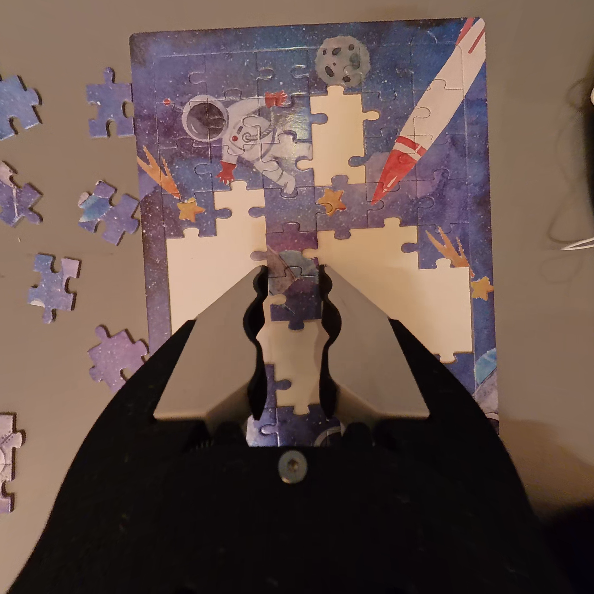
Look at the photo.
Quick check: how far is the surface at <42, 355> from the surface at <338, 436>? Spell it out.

One hundred ninety-two millimetres.

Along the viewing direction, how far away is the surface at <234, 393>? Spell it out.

Sixty-eight millimetres.

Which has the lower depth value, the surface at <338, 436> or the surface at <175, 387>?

The surface at <175, 387>.

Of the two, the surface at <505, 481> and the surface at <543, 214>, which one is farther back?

The surface at <543, 214>.

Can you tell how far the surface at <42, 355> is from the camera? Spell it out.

One hundred fifty-six millimetres.

